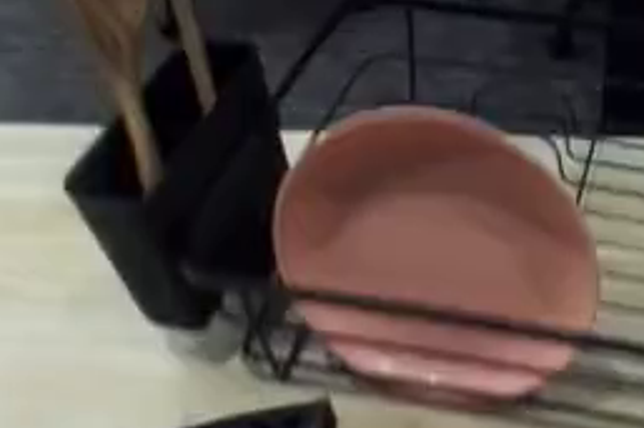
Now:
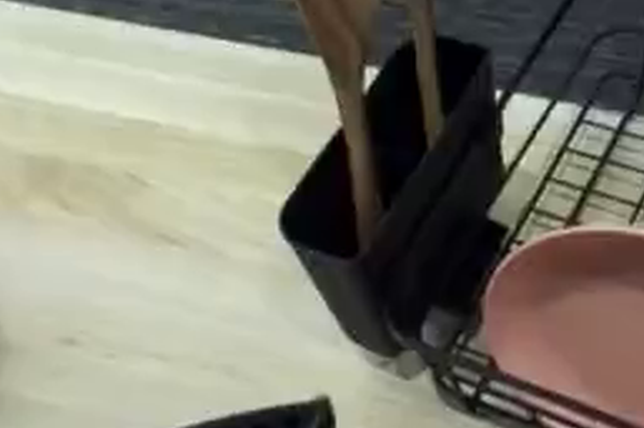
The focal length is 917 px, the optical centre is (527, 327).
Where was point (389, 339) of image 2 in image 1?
[191, 294]
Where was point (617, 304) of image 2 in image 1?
[395, 218]
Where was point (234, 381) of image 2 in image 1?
[41, 394]
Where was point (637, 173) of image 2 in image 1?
hidden
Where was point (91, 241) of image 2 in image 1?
out of view
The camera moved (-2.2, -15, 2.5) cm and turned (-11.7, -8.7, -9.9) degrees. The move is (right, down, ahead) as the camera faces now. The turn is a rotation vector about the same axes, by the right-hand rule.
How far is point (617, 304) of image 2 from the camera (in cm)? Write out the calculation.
Match in image 1: (395, 218)
Lens distortion: small
Without the rotation = (395, 218) rotated by (11.7, 8.7, 9.9) degrees = (570, 13)
Shift in y = 13 - 304 = -291 px
Pixels from centre = 13 - 327 = -314 px
Depth = (focal length * move down - pixels from centre * move ahead) / shift = (917 * (-15) - (-314) * 2.5) / (-291) = (-13755 - (-785)) / (-291) = -12970 / (-291) = 44.6 cm
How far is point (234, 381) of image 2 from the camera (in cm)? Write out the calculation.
Match in image 1: (41, 394)
Lens distortion: small
Without the rotation = (41, 394) rotated by (11.7, 8.7, 9.9) degrees = (213, 139)
Shift in y = 139 - 381 = -242 px
Pixels from centre = 139 - 327 = -188 px
Depth = (focal length * move down - pixels from centre * move ahead) / shift = (917 * (-15) - (-188) * 2.5) / (-242) = (-13755 - (-470)) / (-242) = -13285 / (-242) = 54.9 cm
